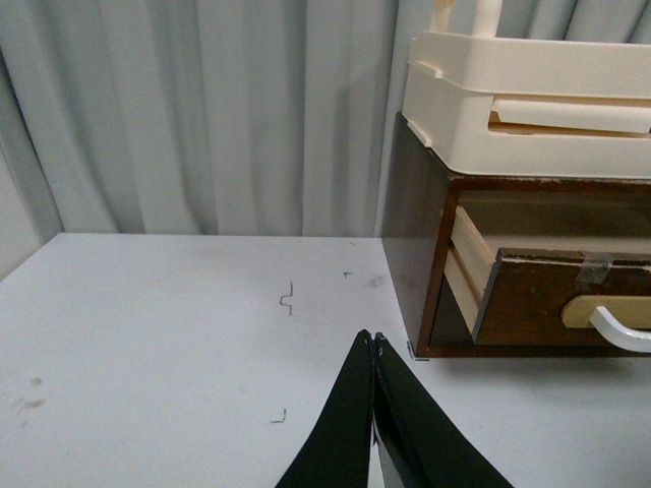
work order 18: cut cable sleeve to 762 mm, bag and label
Let me know the depth of the drawer at [529, 306]. Answer in centimeters.
About 28.0 cm.
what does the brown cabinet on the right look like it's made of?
it looks like it's made of wood with a dark brown finish.
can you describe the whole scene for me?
a white tabletop with a few small dark marks fills most of the view, with pale grey drapes hanging behind it. on the right there's a brown cabinet with its front pulled partly open and a cream plastic rack stacked on top. a black pointed gripper reaches in from the bottom edge.
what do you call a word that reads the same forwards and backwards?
a palindrome
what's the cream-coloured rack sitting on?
it's sitting on top of the dark brown cabinet.
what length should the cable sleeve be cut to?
762 mm
